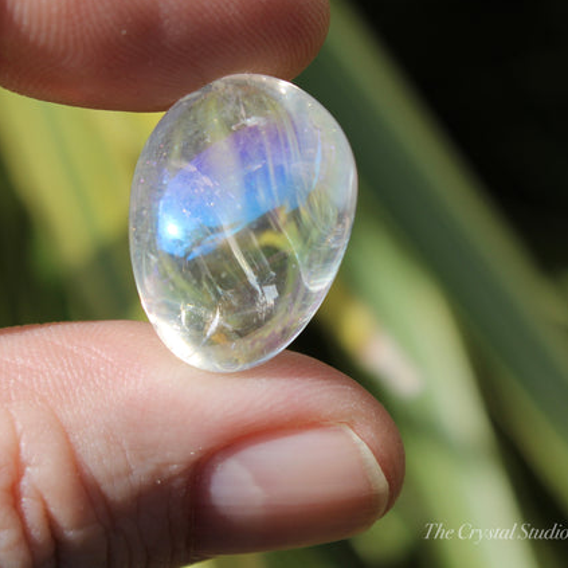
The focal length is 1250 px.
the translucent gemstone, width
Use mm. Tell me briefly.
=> About 16 mm.
